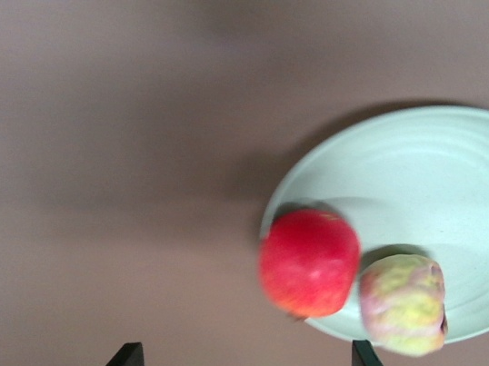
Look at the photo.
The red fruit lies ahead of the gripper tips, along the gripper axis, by 0.079 m.
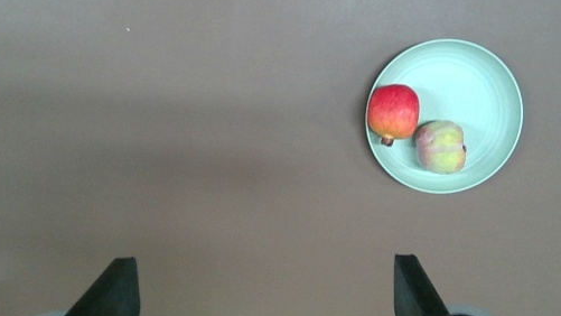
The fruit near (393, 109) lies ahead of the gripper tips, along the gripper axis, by 0.412 m.
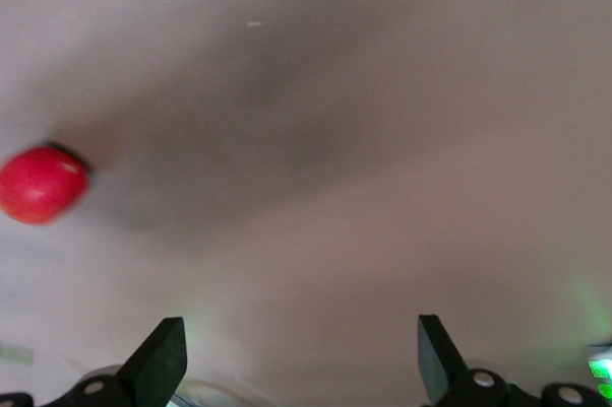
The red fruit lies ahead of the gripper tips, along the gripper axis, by 0.211 m.
